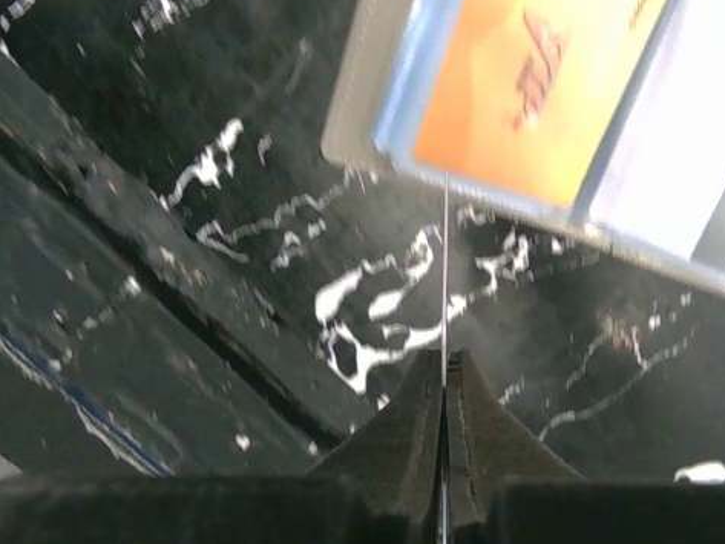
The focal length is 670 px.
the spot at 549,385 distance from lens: 0.241 m.
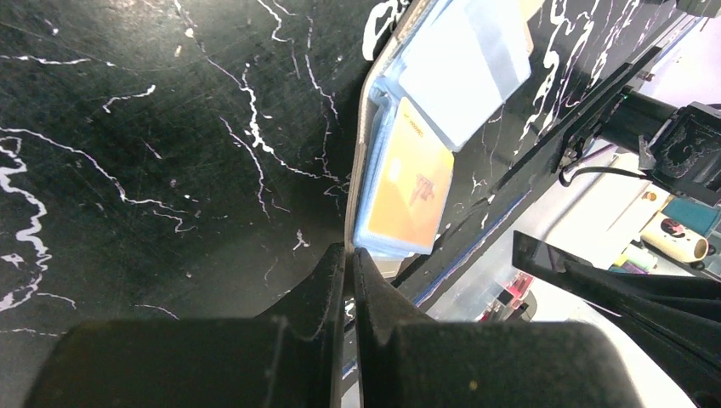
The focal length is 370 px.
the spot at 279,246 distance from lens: 0.169 m.
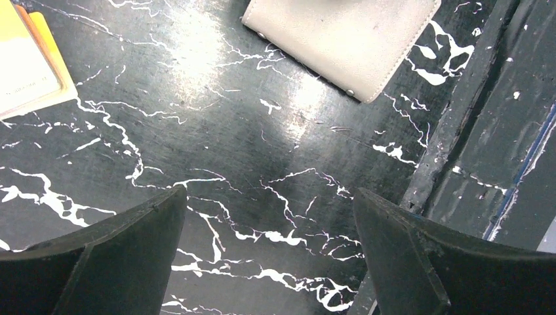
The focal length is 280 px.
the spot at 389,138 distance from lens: 0.223 m.
